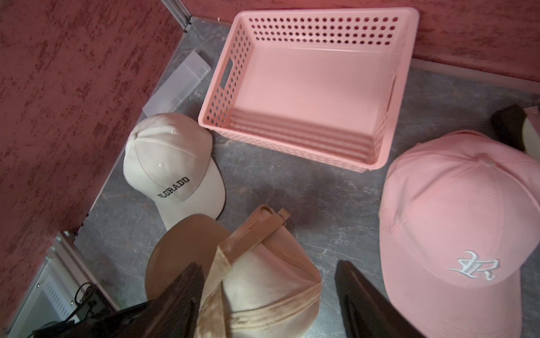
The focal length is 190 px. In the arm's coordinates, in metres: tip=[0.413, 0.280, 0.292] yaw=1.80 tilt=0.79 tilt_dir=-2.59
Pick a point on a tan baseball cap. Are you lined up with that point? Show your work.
Tan baseball cap: pixel (171, 170)
Where the gripper would land if it went straight down: (313, 237)
Offset right in the image: about -0.258 m
Offset up in the image: about 0.115 m
Image right, in the arm's axes = (cos(yaw), sin(yaw)) = (cos(1.80), sin(1.80)) = (-0.227, 0.974)
Image up, in the arm's axes = (-sin(yaw), cos(yaw)) = (-0.974, -0.227)
Move = offset right * image right + offset up * image up = -0.258 * (-0.227, 0.974) + 0.115 * (-0.974, -0.227) = (-0.053, -0.277) m
New position = tip + move = (0.413, 0.280) + (-0.053, -0.277) = (0.360, 0.003) m
Distance to move = sqrt((-0.053)^2 + (-0.277)^2) = 0.282 m
Lined up (within 0.02 m)? 0.282 >= 0.02, so no
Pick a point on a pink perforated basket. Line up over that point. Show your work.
Pink perforated basket: pixel (304, 95)
Where the gripper would land if it went straight down: (313, 237)
Offset right in the image: about 0.000 m
Offset up in the image: about 0.271 m
Image right, in the arm's axes = (cos(yaw), sin(yaw)) = (cos(1.80), sin(1.80)) = (-0.227, 0.974)
Image up, in the arm's axes = (-sin(yaw), cos(yaw)) = (-0.974, -0.227)
Move = offset right * image right + offset up * image up = 0.000 * (-0.227, 0.974) + 0.271 * (-0.974, -0.227) = (-0.264, -0.062) m
New position = tip + move = (0.413, 0.280) + (-0.264, -0.062) = (0.149, 0.218) m
Distance to move = sqrt((-0.264)^2 + (-0.062)^2) = 0.271 m
Already lined up (within 0.02 m)? 0.271 >= 0.02, so no
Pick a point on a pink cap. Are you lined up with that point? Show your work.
Pink cap: pixel (460, 210)
Where the gripper would land if it went straight down: (313, 237)
Offset right in the image: about 0.174 m
Offset up in the image: about 0.037 m
Image right, in the arm's axes = (cos(yaw), sin(yaw)) = (cos(1.80), sin(1.80)) = (-0.227, 0.974)
Image up, in the arm's axes = (-sin(yaw), cos(yaw)) = (-0.974, -0.227)
Move = offset right * image right + offset up * image up = 0.174 * (-0.227, 0.974) + 0.037 * (-0.974, -0.227) = (-0.076, 0.161) m
New position = tip + move = (0.413, 0.280) + (-0.076, 0.161) = (0.337, 0.441) m
Distance to move = sqrt((-0.076)^2 + 0.161^2) = 0.178 m
Lined up (within 0.02 m)? 0.178 >= 0.02, so no
